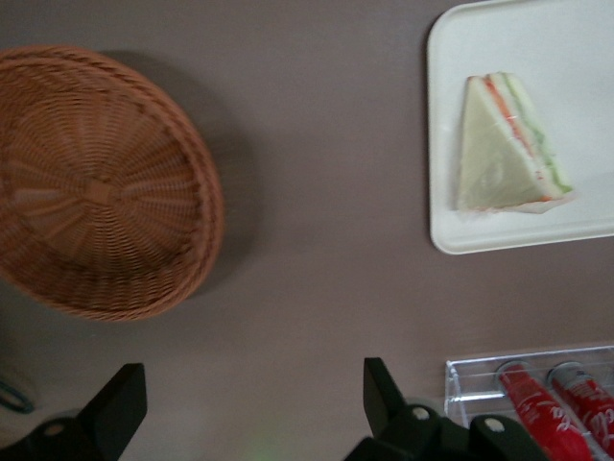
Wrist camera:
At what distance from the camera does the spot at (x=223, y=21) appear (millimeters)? 369 millimeters.
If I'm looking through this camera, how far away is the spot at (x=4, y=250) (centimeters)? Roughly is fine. About 42 centimeters from the camera.
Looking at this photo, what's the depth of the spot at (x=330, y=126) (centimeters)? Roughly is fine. It's 41 centimeters away.
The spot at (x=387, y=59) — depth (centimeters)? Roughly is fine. Somewhere near 38 centimeters.
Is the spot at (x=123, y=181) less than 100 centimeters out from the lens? Yes.
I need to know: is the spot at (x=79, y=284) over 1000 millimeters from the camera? No.
